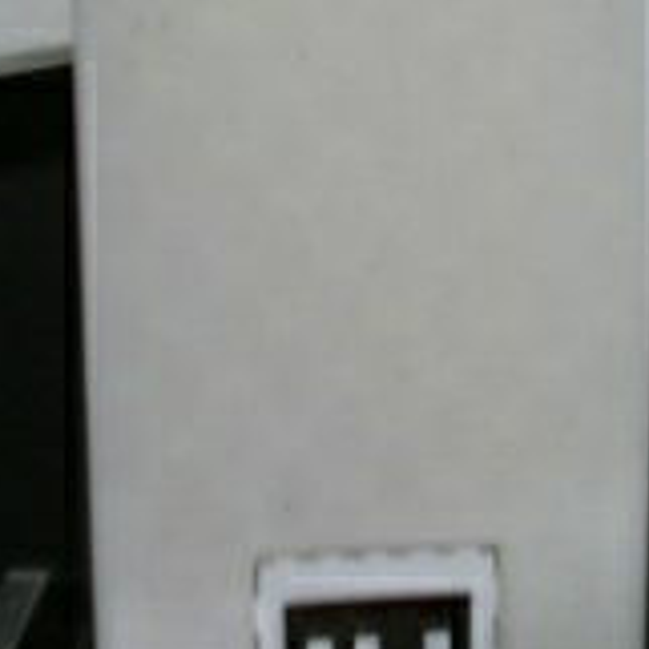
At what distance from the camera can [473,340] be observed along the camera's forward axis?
6.6cm

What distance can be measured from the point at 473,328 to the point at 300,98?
2.2 centimetres

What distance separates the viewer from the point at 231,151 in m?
0.064

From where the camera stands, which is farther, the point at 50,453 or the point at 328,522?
the point at 50,453

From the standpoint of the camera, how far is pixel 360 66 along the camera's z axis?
0.063 metres

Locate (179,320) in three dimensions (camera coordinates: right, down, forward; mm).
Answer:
(-15, 0, 66)

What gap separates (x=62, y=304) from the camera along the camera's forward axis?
0.228m

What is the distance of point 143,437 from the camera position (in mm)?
67

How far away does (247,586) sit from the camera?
6.9 cm

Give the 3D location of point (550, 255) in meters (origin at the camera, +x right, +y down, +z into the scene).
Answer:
(0.024, -0.004, 0.066)

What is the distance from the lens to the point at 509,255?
66 millimetres

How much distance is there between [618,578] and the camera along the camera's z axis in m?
0.069

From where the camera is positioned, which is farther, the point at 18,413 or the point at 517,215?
the point at 18,413

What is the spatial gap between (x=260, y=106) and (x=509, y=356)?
0.030m

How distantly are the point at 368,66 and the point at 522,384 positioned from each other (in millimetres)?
25

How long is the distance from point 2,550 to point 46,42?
0.350ft

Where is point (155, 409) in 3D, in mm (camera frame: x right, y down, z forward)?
(-17, 5, 67)

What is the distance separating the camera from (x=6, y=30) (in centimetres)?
19.0

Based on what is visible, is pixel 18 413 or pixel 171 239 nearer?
pixel 171 239
